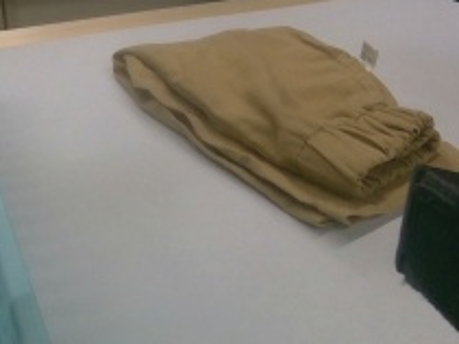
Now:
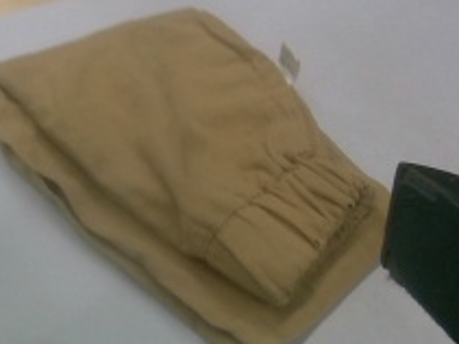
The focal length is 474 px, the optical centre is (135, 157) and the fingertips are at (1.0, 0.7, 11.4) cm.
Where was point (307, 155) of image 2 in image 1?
[382, 105]
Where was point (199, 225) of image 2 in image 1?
[293, 135]
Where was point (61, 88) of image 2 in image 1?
[187, 59]
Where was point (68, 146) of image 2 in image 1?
[192, 93]
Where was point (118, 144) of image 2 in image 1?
[229, 95]
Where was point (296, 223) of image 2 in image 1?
[371, 138]
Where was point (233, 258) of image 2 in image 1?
[320, 155]
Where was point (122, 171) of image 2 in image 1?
[233, 109]
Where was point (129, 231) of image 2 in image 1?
[236, 148]
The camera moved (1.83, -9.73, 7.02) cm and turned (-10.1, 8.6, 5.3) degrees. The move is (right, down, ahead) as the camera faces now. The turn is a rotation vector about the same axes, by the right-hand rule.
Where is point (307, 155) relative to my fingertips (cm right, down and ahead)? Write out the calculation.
In image 1: (382, 105)
Lens distortion: small
Corrected for the turn = (382, 105) rotated by (10.1, -8.6, -5.3) degrees = (296, 5)
Disparity in y = 5 - 155 = -150 px
Pixels from centre = 5 - 157 = -152 px
Depth = (focal length * move down - pixels from centre * move ahead) / disparity = (474 * (-9.73) - (-152) * 7.02) / (-150) = (-4612.02 - (-1067.04)) / (-150) = -3544.98 / (-150) = 23.6 cm
Right of the camera = (x - centre x) * depth / focal length = (307 - 135) * 23.6 / 474 = 8.6 cm
Down from the camera = (y - centre y) * depth / focal length = (155 - 157) * 23.6 / 474 = -0.1 cm
Offset = (right, down, depth) - fingertips = (8.6, -0.1, 23.6) - (1.0, 0.7, 11.4) = (7.6, -0.8, 12.2) cm
Between the fingers? no
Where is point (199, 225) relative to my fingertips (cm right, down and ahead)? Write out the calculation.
In image 1: (293, 135)
Lens distortion: small
Corrected for the turn = (293, 135) rotated by (10.1, -8.6, -5.3) degrees = (214, 41)
Disparity in y = 41 - 225 = -184 px
Pixels from centre = 41 - 157 = -116 px
Depth = (focal length * move down - pixels from centre * move ahead) / disparity = (474 * (-9.73) - (-116) * 7.02) / (-184) = (-4612.02 - (-814.32)) / (-184) = -3797.7 / (-184) = 20.6 cm
Right of the camera = (x - centre x) * depth / focal length = (199 - 135) * 20.6 / 474 = 2.8 cm
Down from the camera = (y - centre y) * depth / focal length = (225 - 157) * 20.6 / 474 = 3.0 cm
Offset = (right, down, depth) - fingertips = (2.8, 3.0, 20.6) - (1.0, 0.7, 11.4) = (1.8, 2.3, 9.2) cm
Between the fingers? no
